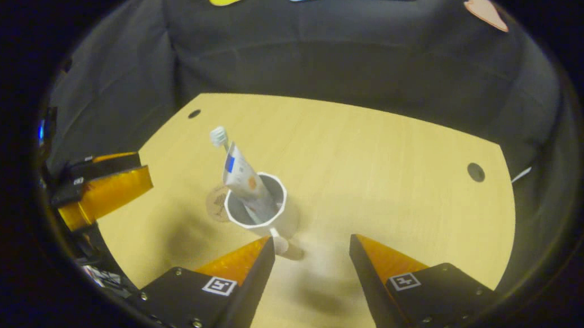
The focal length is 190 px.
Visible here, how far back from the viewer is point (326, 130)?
1.209 feet

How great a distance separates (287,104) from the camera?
0.46 meters

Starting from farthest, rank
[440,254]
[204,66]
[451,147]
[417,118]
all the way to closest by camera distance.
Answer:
1. [204,66]
2. [417,118]
3. [451,147]
4. [440,254]

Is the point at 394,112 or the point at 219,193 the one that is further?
the point at 394,112

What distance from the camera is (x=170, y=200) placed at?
0.31m

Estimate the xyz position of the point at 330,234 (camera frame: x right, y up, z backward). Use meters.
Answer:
(0.052, -0.114, -0.233)

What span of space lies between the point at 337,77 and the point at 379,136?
0.865 ft

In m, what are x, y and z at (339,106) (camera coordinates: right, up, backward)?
(0.118, 0.166, -0.427)

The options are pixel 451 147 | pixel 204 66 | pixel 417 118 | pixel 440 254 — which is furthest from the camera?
pixel 204 66

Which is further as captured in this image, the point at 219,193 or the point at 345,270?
the point at 219,193

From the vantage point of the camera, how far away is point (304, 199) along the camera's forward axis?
0.28 meters

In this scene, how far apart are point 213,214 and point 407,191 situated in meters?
0.33

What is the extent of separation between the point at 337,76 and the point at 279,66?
19.8 cm

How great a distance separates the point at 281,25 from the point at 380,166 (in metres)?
0.53

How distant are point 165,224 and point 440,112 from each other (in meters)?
0.76

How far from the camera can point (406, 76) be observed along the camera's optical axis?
356mm

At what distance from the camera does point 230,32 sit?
1.472 feet

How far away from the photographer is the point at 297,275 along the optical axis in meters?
0.21

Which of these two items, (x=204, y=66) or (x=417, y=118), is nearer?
(x=417, y=118)

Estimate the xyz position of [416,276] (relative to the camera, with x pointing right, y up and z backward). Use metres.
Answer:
(0.062, -0.068, -0.059)

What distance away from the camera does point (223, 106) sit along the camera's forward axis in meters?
0.53

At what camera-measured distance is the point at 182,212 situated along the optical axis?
290 mm

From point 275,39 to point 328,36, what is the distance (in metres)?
0.17
